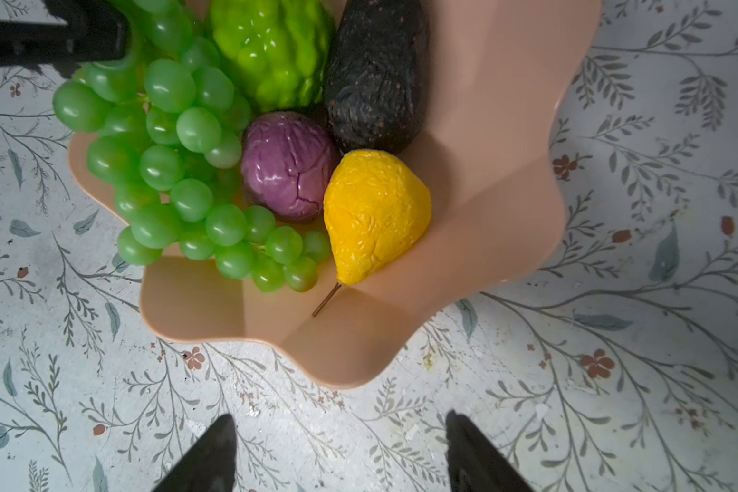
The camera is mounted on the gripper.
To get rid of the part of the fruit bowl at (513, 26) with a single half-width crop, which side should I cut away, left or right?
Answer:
right
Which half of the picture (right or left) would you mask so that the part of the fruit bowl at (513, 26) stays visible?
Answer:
left
